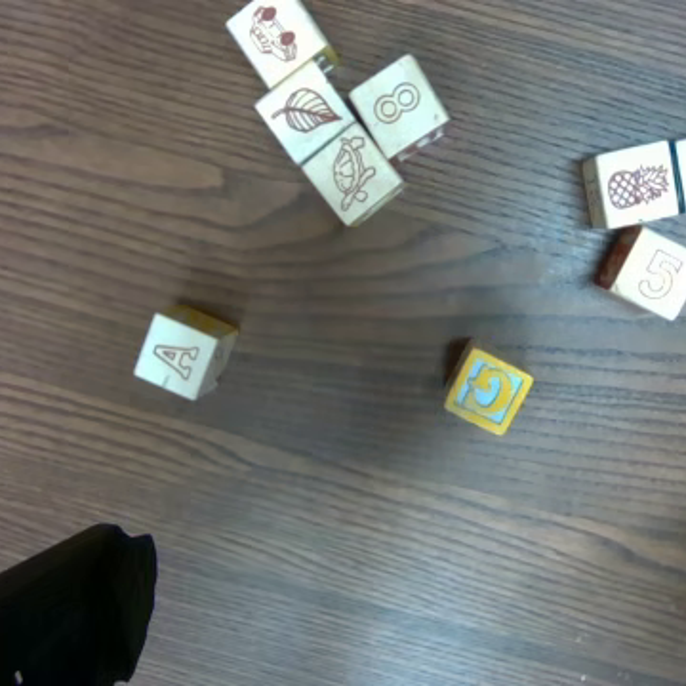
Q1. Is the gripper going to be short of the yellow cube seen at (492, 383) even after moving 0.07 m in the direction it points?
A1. Yes

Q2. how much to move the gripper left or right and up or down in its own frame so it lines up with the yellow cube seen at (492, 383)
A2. 0.024 m to the right; 0.059 m down

